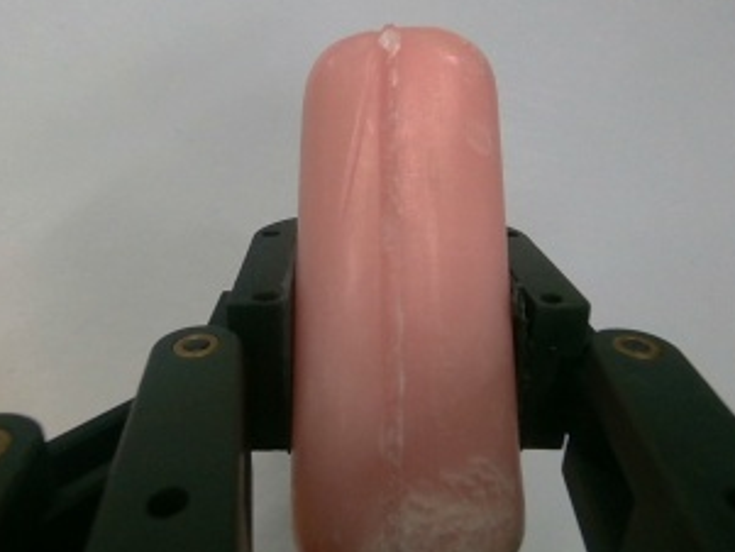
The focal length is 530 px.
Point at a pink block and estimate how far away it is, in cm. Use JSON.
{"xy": [406, 455], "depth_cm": 7.3}
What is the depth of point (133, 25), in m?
0.202
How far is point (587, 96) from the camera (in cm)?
20.8
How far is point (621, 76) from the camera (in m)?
0.212
